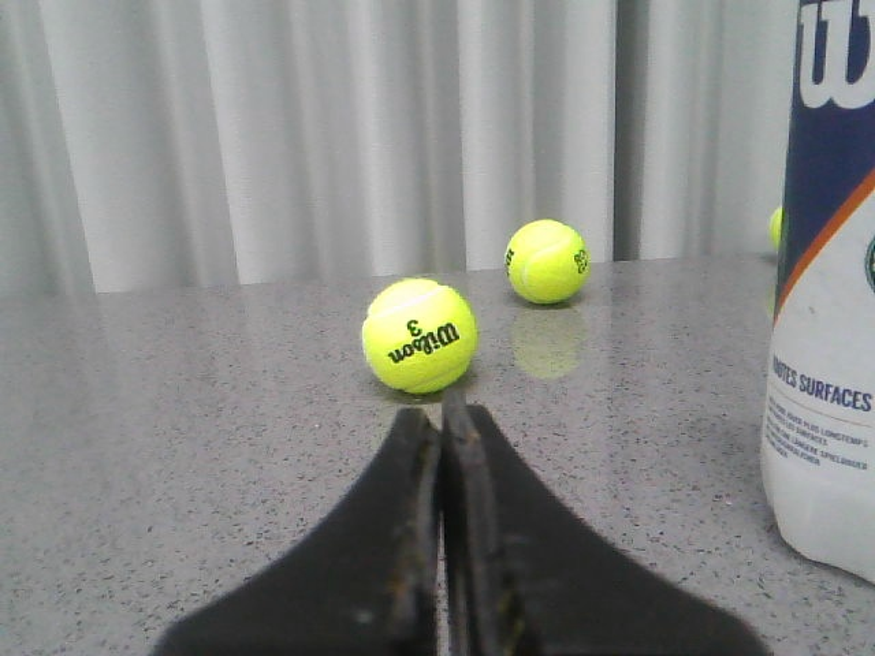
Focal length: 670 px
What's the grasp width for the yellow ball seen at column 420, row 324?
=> 2.6 inches
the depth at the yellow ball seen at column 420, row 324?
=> 14.7 inches
